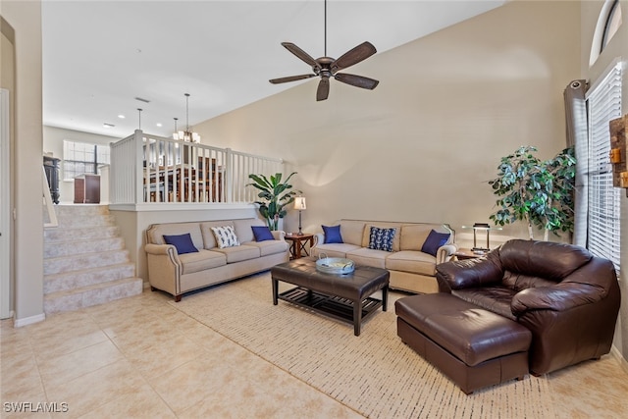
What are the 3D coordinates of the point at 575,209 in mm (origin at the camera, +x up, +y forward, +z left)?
(0, 2914, -2876)

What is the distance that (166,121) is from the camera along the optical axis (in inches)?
330

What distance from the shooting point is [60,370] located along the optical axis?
2.08m

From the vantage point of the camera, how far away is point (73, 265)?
3.64 metres

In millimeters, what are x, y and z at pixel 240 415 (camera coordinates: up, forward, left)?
(-1280, 1646, 454)

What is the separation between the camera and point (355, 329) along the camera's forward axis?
261 centimetres

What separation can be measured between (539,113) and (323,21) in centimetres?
317

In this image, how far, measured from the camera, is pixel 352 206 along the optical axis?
5195mm

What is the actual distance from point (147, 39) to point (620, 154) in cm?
578

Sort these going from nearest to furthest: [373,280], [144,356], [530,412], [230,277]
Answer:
[530,412]
[144,356]
[373,280]
[230,277]

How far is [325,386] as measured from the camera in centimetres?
191

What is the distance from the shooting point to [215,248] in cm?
442

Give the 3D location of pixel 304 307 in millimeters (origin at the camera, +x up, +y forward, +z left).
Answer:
(-1183, 3195, 112)

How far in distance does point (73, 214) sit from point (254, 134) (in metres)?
4.11

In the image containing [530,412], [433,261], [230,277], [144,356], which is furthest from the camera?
[230,277]

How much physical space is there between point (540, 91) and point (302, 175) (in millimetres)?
4162

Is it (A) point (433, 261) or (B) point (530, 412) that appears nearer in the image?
(B) point (530, 412)

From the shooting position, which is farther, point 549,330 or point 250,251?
point 250,251

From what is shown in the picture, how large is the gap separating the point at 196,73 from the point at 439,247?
18.1ft

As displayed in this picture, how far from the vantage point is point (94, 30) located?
394cm

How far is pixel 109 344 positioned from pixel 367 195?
13.5 feet

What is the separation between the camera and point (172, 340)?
2521mm

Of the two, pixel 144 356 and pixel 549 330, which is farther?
pixel 144 356
